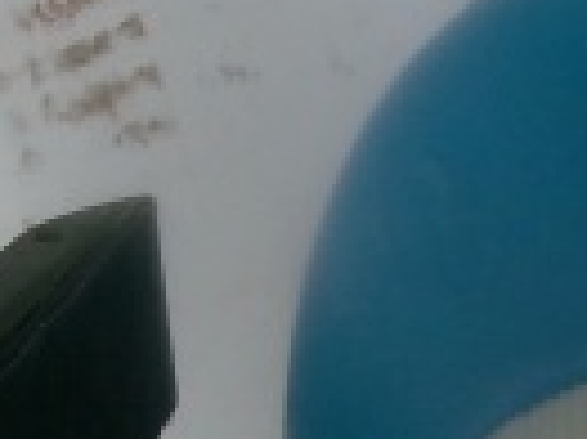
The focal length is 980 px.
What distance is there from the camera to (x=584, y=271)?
0.226 feet

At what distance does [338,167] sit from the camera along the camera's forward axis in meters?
0.23

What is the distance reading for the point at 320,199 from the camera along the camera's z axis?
231 mm

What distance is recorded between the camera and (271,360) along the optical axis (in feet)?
0.80

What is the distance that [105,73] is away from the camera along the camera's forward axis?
235 millimetres

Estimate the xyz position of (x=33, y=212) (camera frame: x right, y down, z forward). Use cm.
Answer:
(-6.1, -0.2, 24.8)

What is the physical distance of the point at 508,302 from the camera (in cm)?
7.0

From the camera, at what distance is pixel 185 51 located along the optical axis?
0.23 m

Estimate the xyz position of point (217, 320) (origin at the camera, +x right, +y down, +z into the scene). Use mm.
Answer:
(-17, 24, 244)

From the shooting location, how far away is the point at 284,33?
223mm

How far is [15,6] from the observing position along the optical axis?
9.30 inches

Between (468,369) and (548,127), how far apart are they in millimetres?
20

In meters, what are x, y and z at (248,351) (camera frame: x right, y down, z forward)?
(-0.010, 0.032, 0.245)
